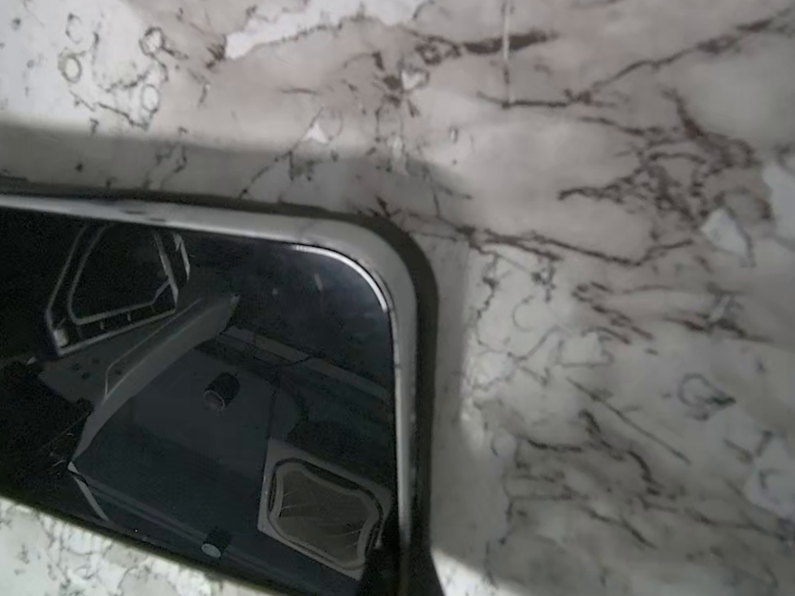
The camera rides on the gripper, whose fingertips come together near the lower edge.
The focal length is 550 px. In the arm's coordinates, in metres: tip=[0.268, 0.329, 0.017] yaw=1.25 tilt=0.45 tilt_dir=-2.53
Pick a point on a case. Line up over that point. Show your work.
Case: pixel (425, 340)
Where the gripper would land: (418, 535)
Gap right in the image: about 0.004 m
Gap up in the image: about 0.040 m
Image right, in the arm's axes = (cos(yaw), sin(yaw)) = (cos(1.25), sin(1.25)) = (0.315, 0.949)
Image up, in the arm's axes = (-sin(yaw), cos(yaw)) = (-0.949, 0.315)
Move = gap right * image right + gap up * image up = 0.004 * (0.315, 0.949) + 0.040 * (-0.949, 0.315) = (-0.037, 0.016) m
New position = tip + move = (0.268, 0.329) + (-0.037, 0.016) = (0.231, 0.345) m
Distance to move = sqrt((-0.037)^2 + 0.016^2) = 0.040 m
Lined up already (within 0.02 m)? 0.040 >= 0.02, so no
